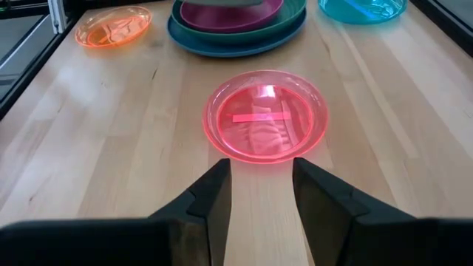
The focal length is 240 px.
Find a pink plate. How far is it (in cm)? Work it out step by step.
Position in the image: (267, 126)
Edge pixels: (202, 116), (328, 116)
Size in pixels = 328 − 202 = 126 px
Real size ≈ 16.3 cm
Distance = focal length × real size ÷ size in pixels = 240 × 16.3 ÷ 126 = 31.0 cm
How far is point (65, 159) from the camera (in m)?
0.31
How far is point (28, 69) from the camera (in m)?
0.45
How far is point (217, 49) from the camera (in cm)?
39.7
